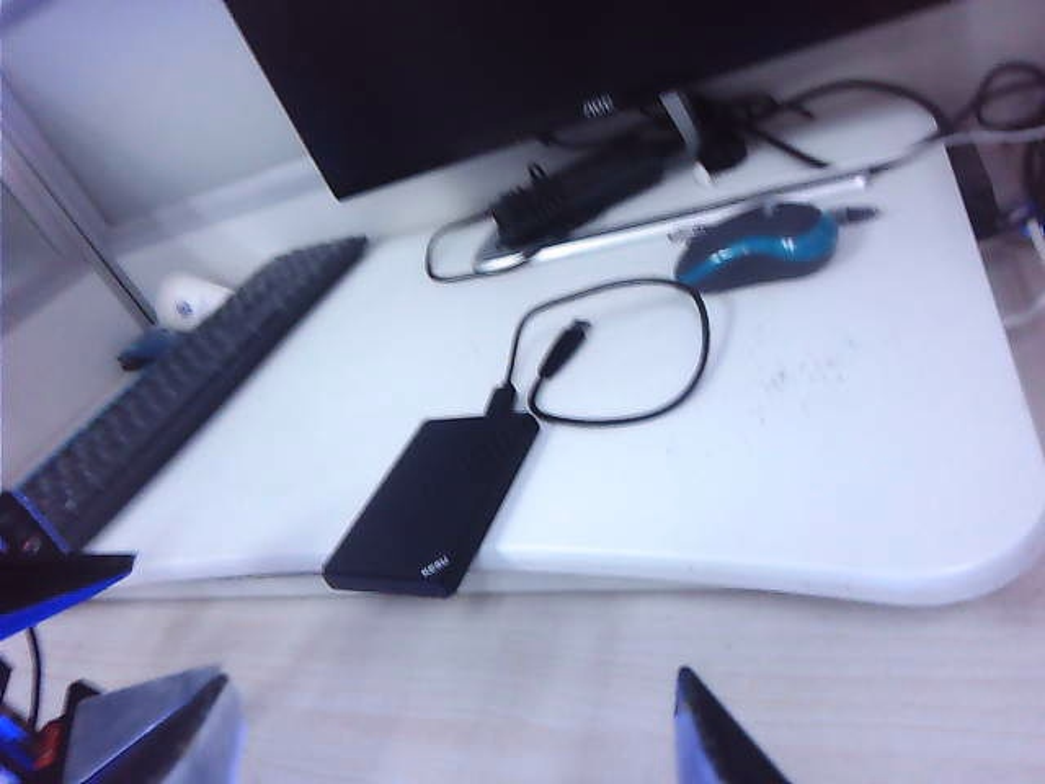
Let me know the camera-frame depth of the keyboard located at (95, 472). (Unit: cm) 56.3 centimetres.
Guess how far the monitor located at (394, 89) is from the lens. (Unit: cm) 60.2 centimetres.
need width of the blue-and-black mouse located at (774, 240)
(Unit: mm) 44 millimetres.
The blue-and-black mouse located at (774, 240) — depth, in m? 0.424 metres.
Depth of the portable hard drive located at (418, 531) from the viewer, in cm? 37.2 centimetres.
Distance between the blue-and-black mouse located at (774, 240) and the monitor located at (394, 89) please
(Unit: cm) 34.4 centimetres.
